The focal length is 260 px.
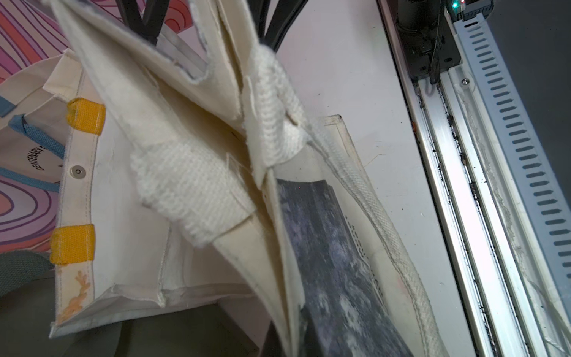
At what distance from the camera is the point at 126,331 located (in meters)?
0.286

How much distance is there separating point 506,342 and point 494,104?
0.910 feet

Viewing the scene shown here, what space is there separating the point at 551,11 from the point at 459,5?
11.4cm

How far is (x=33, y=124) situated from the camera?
357 mm

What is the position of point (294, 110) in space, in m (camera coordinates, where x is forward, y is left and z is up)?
(0.087, -0.003, 0.022)

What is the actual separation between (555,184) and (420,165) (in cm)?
14.6

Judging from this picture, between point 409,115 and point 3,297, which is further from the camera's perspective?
point 409,115

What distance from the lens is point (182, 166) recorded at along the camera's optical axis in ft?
0.255

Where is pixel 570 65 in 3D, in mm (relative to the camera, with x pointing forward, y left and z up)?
(322, -368, 136)

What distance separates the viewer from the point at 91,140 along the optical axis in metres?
0.323

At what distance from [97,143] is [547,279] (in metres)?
0.556

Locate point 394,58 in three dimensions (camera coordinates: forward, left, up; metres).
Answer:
(0.426, -0.184, 0.189)

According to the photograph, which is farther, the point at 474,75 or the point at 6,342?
the point at 474,75

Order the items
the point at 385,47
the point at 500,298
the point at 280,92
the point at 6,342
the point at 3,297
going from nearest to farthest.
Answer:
1. the point at 280,92
2. the point at 6,342
3. the point at 3,297
4. the point at 500,298
5. the point at 385,47

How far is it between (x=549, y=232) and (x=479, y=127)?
5.58 inches

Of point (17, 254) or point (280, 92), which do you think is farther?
point (17, 254)

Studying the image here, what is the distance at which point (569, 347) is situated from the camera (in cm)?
26.3

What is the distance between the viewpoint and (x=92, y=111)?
328mm

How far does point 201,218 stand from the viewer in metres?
0.077

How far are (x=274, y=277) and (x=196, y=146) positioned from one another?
4.7 centimetres

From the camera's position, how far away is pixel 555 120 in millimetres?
314

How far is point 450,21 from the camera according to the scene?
1.311 ft

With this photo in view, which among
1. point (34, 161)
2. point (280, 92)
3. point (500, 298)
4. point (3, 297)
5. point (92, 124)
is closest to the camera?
point (280, 92)
